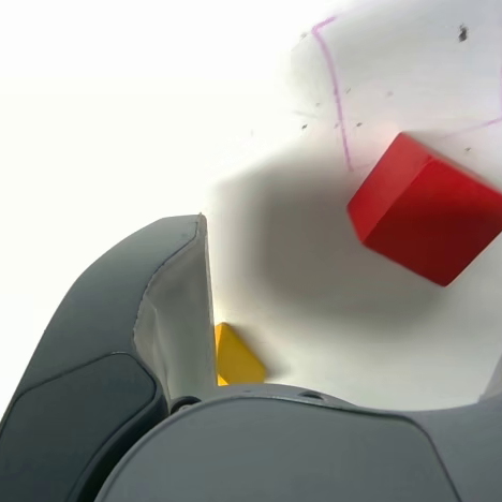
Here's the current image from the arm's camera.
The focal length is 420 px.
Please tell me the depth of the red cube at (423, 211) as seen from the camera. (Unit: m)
Its depth is about 0.152 meters.

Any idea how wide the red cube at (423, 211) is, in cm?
5.2 centimeters wide.

